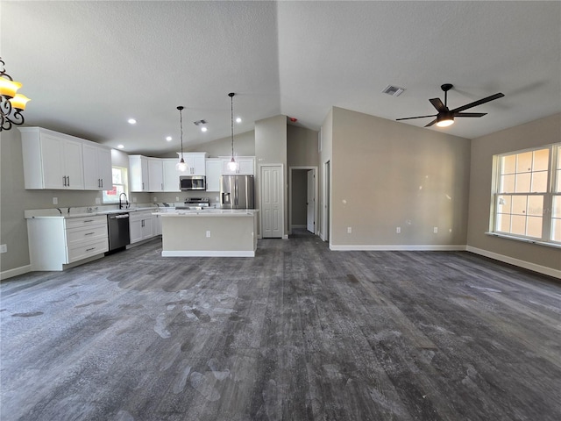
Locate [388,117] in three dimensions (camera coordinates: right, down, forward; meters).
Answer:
(2.29, -1.95, 5.08)

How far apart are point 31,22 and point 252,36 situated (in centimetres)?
220

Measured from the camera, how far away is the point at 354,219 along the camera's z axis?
534 cm

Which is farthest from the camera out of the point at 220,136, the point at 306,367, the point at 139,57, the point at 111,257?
the point at 220,136

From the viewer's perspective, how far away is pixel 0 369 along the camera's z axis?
1.71 m

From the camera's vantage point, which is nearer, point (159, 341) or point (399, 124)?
point (159, 341)

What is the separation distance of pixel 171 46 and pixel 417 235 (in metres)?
5.59

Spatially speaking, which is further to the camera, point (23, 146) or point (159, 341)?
point (23, 146)

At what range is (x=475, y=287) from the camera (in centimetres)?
321

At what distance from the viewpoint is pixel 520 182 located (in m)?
4.27

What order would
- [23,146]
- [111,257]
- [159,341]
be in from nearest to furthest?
1. [159,341]
2. [23,146]
3. [111,257]

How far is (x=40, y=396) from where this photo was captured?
4.85ft

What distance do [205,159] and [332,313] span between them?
614cm

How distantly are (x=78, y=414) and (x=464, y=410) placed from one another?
218cm

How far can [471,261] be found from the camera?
4414 millimetres

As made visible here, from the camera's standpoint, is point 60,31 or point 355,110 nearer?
point 60,31

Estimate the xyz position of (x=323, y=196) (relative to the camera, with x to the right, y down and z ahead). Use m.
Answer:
(1.19, -0.40, 6.74)

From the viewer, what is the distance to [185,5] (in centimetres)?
245

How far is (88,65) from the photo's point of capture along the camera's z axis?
300cm

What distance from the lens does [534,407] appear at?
1.39 m

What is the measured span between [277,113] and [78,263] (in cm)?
541

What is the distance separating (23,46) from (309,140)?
6042 mm

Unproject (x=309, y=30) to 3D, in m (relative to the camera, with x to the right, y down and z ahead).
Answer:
(0.35, -2.14, 2.86)
